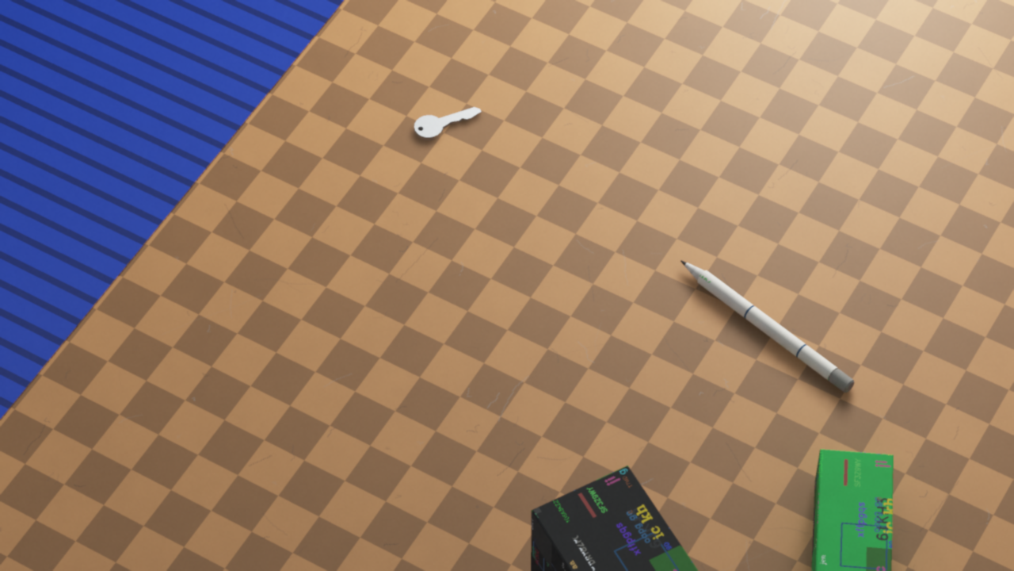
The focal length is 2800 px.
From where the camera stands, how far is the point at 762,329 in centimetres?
183.5

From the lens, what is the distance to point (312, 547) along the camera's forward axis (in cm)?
174.5

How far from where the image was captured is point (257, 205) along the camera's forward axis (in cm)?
190.4

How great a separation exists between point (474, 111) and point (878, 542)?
446mm

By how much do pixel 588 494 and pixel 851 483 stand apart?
0.743ft

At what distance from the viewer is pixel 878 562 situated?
1692 mm

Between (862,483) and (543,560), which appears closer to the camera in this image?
(543,560)

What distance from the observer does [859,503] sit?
171.7 centimetres

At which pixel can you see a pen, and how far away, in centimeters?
(771, 328), 183.0 centimeters

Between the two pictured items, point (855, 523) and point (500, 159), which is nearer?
point (855, 523)

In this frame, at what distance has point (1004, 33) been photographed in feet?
6.533

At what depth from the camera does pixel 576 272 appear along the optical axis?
186.9cm

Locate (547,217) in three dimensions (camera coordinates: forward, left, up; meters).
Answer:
(1.896, -0.027, 0.046)

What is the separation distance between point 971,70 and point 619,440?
1.310ft

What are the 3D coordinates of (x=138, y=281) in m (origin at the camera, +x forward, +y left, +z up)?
(1.866, 0.245, 0.003)

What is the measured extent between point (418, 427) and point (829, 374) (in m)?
0.267

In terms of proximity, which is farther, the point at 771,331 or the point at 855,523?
the point at 771,331

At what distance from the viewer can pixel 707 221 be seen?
1894mm
